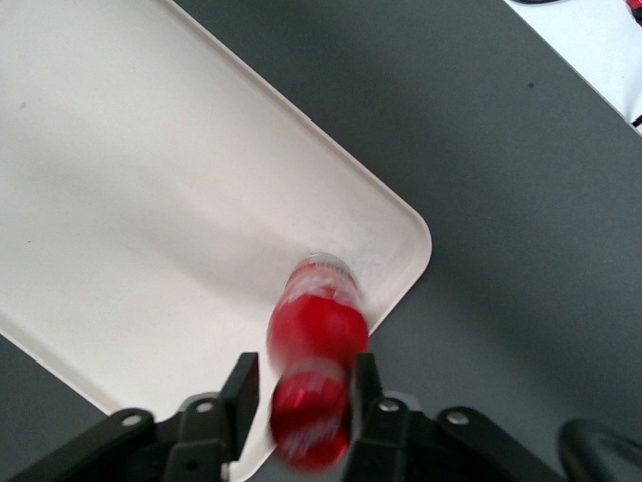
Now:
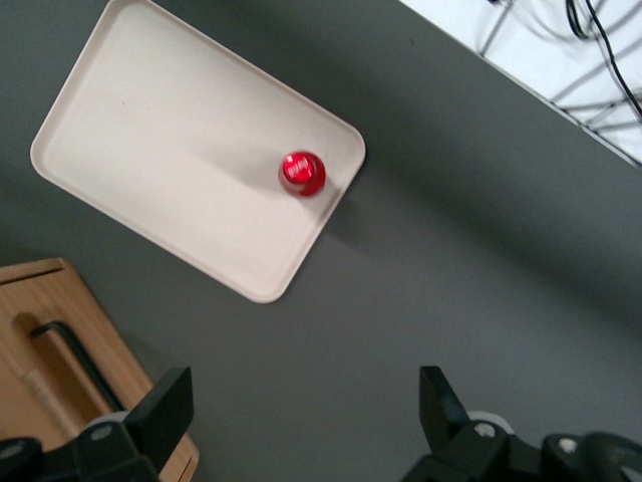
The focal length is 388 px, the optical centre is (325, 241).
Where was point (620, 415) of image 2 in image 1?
out of view
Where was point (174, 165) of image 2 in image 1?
[95, 227]
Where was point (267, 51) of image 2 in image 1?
[290, 61]
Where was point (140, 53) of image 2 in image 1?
[67, 25]
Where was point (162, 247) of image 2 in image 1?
[49, 367]
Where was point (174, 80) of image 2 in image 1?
[119, 82]
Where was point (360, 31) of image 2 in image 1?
[450, 55]
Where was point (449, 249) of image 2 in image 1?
[539, 429]
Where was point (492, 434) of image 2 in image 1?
on the gripper
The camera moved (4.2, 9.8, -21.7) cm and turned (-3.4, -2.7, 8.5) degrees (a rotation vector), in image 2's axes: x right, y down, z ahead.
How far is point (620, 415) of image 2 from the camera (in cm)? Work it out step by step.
Match in image 1: out of view, so can't triangulate
Depth by eye: about 57.0 cm
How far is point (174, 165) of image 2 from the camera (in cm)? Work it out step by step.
Match in image 1: (95, 227)
Lens distortion: small
Corrected for the turn = (95, 227) rotated by (3.4, 2.7, -8.5) degrees = (117, 237)
Parallax in y = 237 - 165 = 72 px
Pixels from centre = 237 - 241 = -4 px
Depth = (focal length * move down - pixels from centre * move ahead) / parallax = (388 * 9.8 - (-4) * (-21.7)) / 72 = (3802.4 - 86.8) / 72 = 3715.6 / 72 = 51.6 cm
